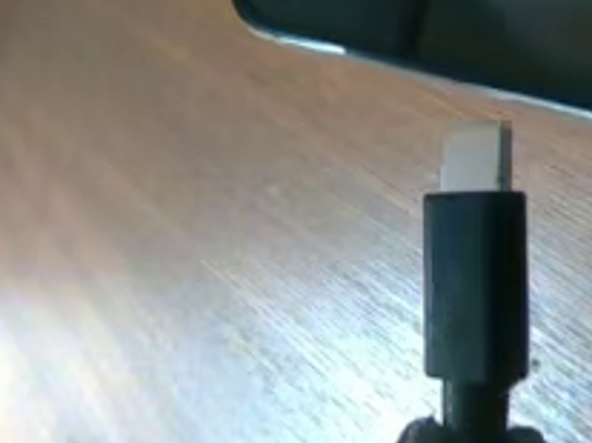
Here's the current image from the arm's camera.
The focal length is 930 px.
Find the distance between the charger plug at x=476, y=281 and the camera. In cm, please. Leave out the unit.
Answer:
8.9
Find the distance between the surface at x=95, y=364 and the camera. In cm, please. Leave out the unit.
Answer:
50.8
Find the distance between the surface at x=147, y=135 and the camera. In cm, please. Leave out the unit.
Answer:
48.5
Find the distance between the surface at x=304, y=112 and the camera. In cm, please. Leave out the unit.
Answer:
36.8
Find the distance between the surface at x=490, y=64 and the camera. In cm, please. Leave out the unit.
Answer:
8.9
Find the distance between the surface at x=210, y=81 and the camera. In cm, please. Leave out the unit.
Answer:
43.6
